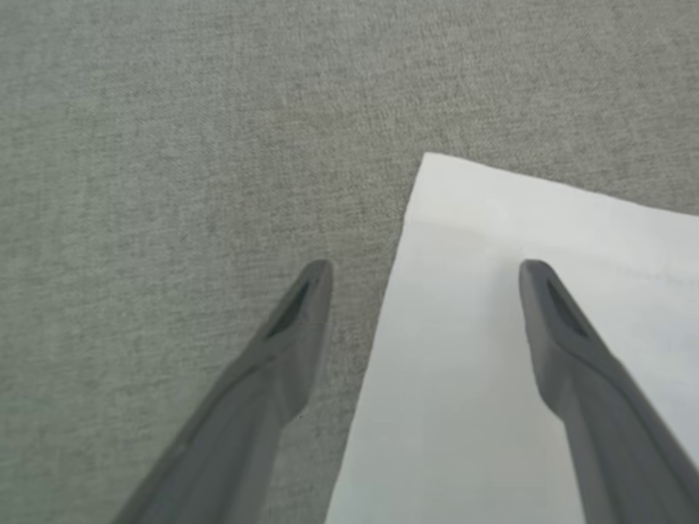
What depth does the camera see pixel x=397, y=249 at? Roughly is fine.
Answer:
Approx. 4 in
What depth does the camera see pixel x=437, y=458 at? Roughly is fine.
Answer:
Approx. 4 in
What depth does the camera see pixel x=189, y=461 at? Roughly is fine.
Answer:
Approx. 3 in
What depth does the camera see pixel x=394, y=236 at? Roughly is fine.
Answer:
Approx. 4 in
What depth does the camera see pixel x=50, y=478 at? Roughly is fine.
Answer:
Approx. 4 in
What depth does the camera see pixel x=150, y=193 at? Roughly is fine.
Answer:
Approx. 5 in
